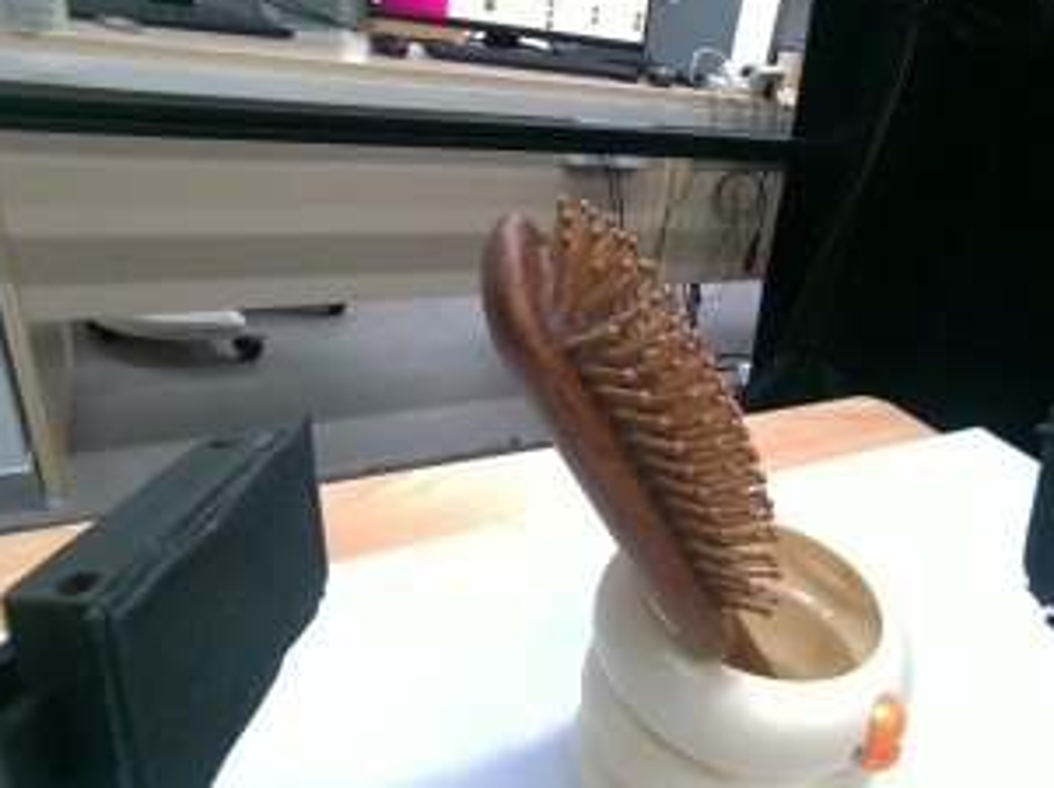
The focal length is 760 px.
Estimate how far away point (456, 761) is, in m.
0.28
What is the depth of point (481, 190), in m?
1.41
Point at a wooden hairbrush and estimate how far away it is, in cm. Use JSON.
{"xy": [625, 386], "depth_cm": 16.6}
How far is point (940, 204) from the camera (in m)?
1.42
